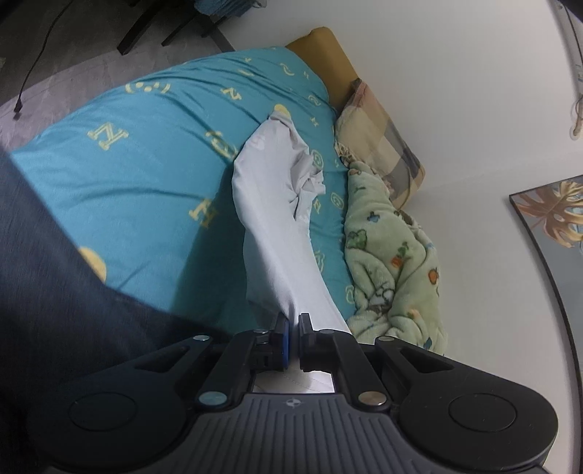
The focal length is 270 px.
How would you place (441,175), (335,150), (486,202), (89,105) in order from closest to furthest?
(89,105) → (335,150) → (486,202) → (441,175)

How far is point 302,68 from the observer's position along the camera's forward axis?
38.81 inches

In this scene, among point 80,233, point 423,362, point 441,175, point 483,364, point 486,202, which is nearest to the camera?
point 423,362

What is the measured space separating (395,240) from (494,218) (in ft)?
2.512

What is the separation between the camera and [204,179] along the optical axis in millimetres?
421

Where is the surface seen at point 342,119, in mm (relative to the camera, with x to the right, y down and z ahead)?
(215, -596, 1088)

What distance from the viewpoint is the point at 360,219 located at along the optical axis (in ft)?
2.954

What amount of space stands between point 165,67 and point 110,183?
979mm

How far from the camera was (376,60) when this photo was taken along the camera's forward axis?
1.092 metres

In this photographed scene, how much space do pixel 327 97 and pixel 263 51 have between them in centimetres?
44.6

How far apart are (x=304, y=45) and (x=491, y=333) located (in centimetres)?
148.1

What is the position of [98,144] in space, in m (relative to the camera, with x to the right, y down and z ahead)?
(-0.261, -0.145, 0.270)

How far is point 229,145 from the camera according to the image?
0.491 m

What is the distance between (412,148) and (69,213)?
1.605 meters

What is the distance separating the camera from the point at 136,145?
0.320 meters

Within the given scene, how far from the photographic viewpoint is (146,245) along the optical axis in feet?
1.030

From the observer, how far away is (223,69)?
53.4 cm

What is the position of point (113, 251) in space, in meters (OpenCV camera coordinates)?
(-0.216, -0.003, 0.274)

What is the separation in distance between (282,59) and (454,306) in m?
1.199

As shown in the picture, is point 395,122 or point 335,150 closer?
point 335,150

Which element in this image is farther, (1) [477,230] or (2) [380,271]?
(1) [477,230]

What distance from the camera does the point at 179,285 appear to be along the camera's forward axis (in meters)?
0.344

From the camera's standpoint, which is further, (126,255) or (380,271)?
(380,271)
